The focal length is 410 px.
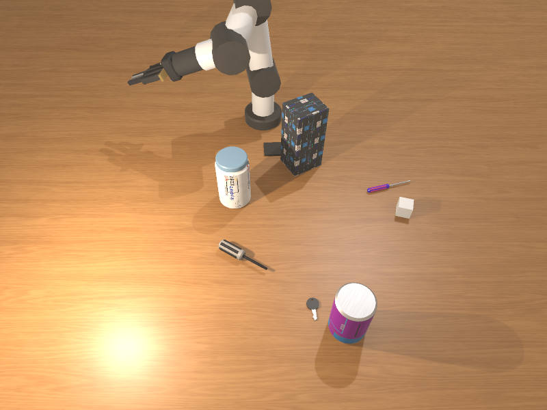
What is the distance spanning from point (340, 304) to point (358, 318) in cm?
3.8

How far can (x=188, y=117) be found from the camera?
1198mm

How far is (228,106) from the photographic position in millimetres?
1230

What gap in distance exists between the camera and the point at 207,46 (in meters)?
0.90

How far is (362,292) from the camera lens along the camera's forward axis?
73.0 cm

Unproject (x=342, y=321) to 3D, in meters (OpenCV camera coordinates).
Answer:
(0.121, 0.203, 0.720)

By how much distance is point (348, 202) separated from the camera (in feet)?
3.29

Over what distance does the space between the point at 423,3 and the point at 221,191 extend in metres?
1.28

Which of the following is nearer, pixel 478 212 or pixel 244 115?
pixel 478 212

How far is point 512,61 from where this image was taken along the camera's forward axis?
140.6 cm

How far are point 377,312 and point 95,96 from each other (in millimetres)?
1017

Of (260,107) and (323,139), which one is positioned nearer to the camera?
(323,139)

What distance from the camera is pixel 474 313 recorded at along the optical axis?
824 mm

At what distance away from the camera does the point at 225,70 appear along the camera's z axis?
0.90m

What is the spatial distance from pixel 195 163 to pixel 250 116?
209 millimetres

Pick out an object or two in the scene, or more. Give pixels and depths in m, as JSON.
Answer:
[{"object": "screwdriver", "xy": [383, 186], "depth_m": 1.020}, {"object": "cube", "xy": [404, 207], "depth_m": 0.953}, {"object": "can", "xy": [352, 312], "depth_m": 0.705}]

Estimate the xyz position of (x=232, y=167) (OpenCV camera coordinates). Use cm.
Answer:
(-8.6, -7.9, 88.0)

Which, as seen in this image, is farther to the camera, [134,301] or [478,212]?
[478,212]
